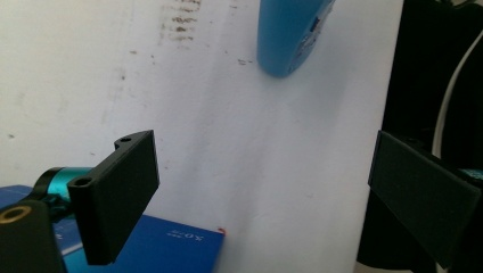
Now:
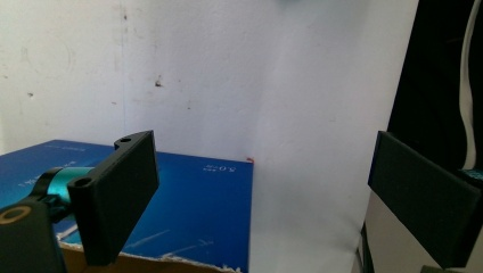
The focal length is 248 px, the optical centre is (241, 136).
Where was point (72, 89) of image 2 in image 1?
[54, 135]
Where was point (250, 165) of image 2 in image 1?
[220, 236]
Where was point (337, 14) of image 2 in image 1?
[316, 96]
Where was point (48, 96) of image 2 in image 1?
[28, 139]
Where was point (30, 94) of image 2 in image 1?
[11, 136]
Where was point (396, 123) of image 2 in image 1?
[379, 207]
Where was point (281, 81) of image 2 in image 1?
[261, 151]
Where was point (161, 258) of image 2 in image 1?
out of view
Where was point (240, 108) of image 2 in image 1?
[218, 173]
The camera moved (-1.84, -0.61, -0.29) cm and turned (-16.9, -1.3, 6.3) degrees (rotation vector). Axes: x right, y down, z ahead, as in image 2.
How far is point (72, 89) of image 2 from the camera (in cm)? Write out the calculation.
Match in image 1: (54, 135)
Lens distortion: small
Without the rotation = (54, 135) rotated by (16.9, 1.3, -6.3) degrees = (54, 82)
Shift in x = 54 − 72 = -18 px
Pixels from centre = 54 − 241 = -187 px
Depth = (focal length × move right − pixels from centre × move ahead) ÷ shift = (248 × (-1.84) − (-187) × (-0.29)) ÷ (-18) = (-456.32 − 54.23) ÷ (-18) = -510.55 ÷ (-18) = 28.4 cm
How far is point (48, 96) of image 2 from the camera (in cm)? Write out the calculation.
Match in image 1: (28, 139)
Lens distortion: small
Without the rotation = (28, 139) rotated by (16.9, 1.3, -6.3) degrees = (30, 89)
Shift in x = 30 − 48 = -18 px
Pixels from centre = 30 − 241 = -211 px
Depth = (focal length × move right − pixels from centre × move ahead) ÷ shift = (248 × (-1.84) − (-211) × (-0.29)) ÷ (-18) = (-456.32 − 61.19) ÷ (-18) = -517.51 ÷ (-18) = 28.8 cm
